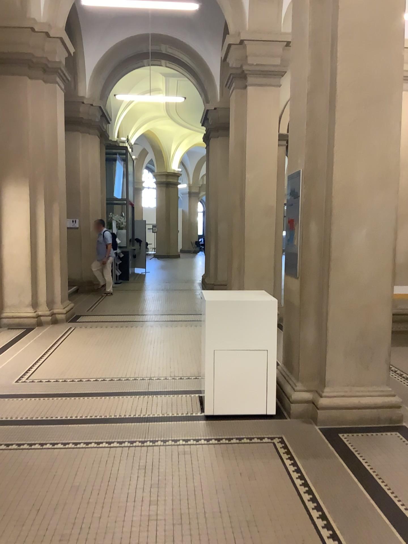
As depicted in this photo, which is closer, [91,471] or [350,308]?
[91,471]

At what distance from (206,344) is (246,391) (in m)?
0.52

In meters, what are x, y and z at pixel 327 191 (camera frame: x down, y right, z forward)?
(-0.60, 0.99, 3.61)

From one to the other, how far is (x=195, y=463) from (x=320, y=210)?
7.00 ft

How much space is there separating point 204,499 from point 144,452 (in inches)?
27.2

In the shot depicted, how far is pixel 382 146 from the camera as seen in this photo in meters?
3.58

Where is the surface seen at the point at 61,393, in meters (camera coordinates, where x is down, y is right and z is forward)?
(1.19, -1.33, 4.25)

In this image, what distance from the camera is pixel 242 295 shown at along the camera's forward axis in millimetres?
3744

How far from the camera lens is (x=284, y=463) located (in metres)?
3.04

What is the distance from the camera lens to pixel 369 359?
12.3ft

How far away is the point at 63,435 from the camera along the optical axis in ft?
11.2

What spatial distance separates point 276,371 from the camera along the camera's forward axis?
4.10 meters

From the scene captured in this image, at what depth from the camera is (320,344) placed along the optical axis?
3756mm

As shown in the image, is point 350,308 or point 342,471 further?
point 350,308

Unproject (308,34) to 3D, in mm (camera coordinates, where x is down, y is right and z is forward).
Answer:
(-1879, 850, 3666)

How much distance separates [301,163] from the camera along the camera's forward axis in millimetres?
3750

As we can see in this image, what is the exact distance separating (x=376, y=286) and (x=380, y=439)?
1.17 metres

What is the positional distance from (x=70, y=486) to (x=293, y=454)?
58.7 inches

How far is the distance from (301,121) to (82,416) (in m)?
3.05

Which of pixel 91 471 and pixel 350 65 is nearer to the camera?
pixel 91 471

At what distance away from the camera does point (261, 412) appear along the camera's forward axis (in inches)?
147
